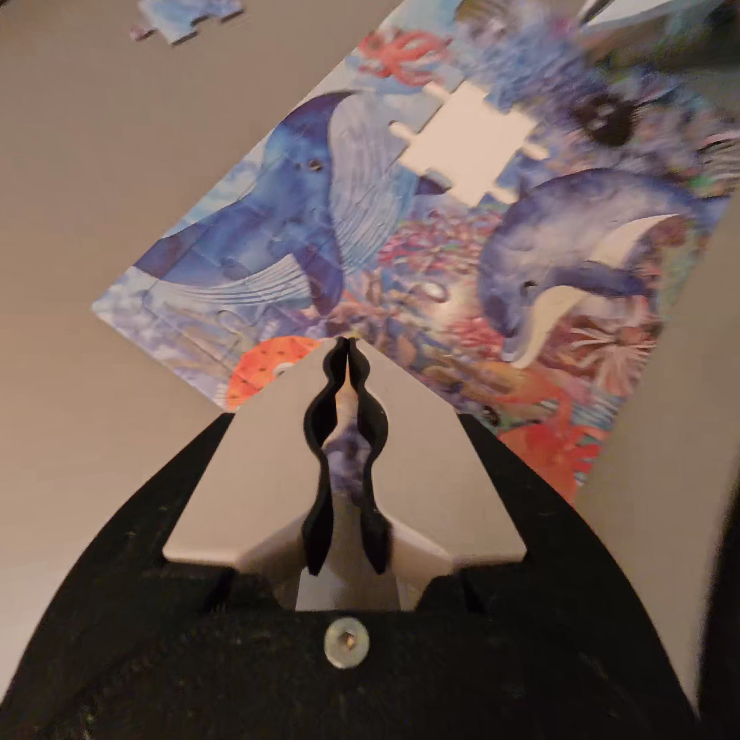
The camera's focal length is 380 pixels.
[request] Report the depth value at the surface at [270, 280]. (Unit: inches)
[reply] About 7 inches from the camera.
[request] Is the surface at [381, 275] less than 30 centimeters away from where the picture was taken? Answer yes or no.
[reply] yes
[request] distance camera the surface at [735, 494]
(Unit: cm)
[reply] Roughly 17 centimeters from the viewpoint.
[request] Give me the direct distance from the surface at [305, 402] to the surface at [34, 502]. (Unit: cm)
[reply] 12 centimeters
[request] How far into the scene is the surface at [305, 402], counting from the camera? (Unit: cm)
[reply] 10 centimeters from the camera.
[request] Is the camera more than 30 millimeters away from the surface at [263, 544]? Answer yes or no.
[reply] yes
